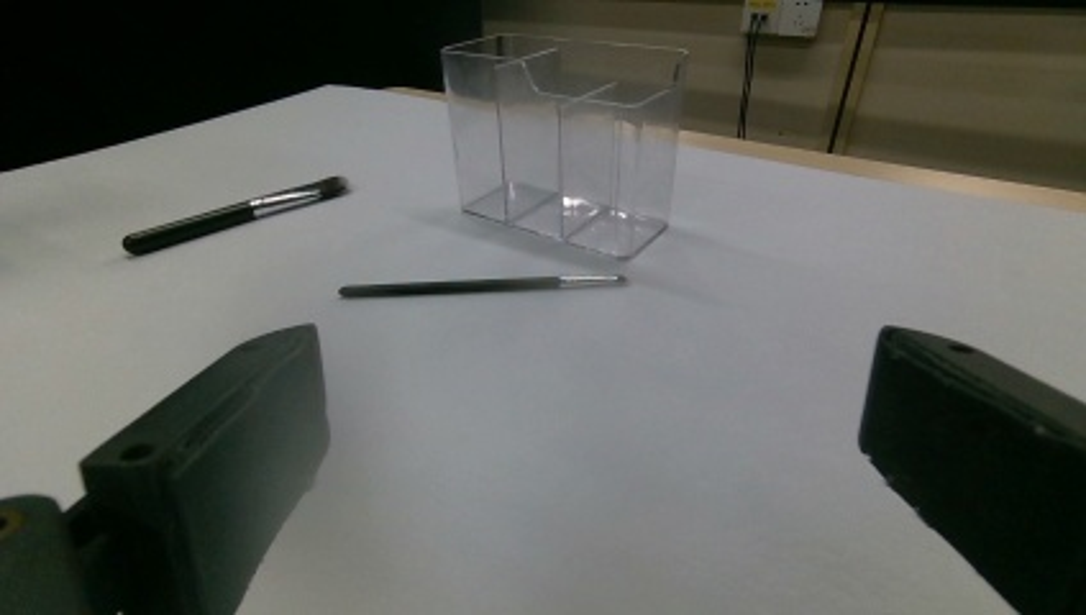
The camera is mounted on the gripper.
I need the width of the organizer seen at (564, 106).
A. 13.0 centimetres
B. 5.1 centimetres
C. 8.1 centimetres
D. 3.2 centimetres
Answer:
A
